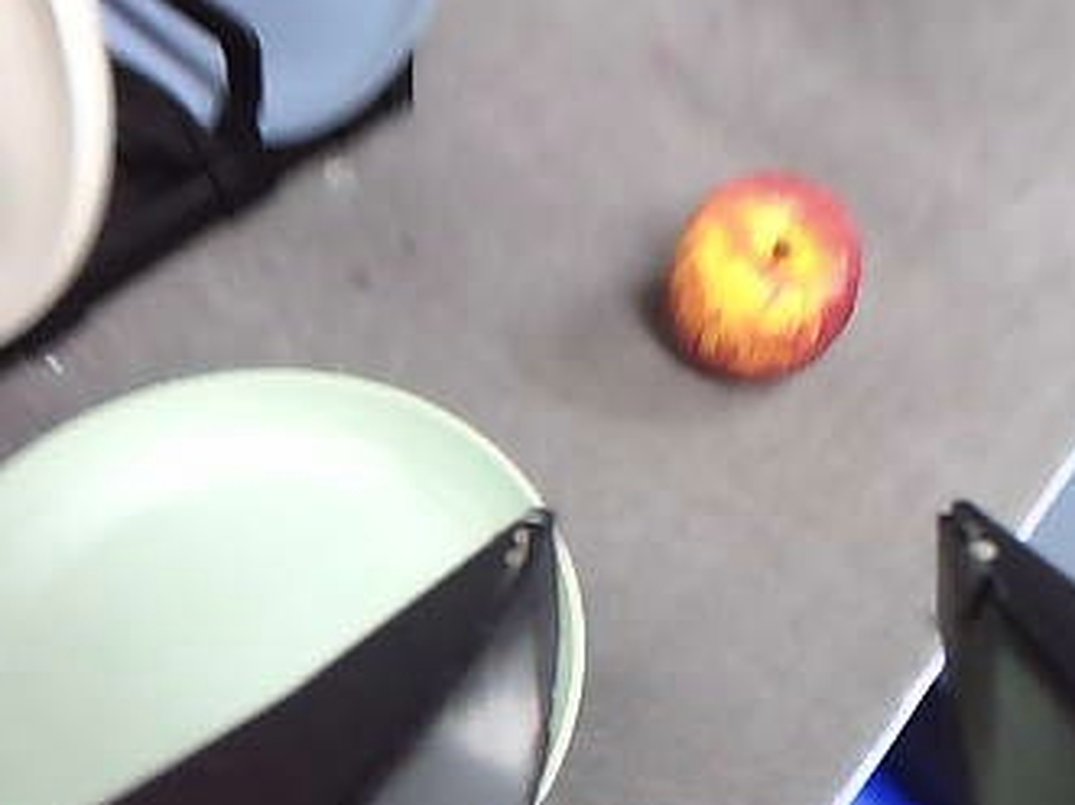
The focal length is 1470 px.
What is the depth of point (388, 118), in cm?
61.9
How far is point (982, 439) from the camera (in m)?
0.565
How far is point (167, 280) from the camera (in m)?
0.549
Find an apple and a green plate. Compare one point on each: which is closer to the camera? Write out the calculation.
Apple: pixel (761, 274), depth ≈ 51.9 cm
Green plate: pixel (177, 598), depth ≈ 46.8 cm
Compare the depths: 46.8 < 51.9
Answer: green plate
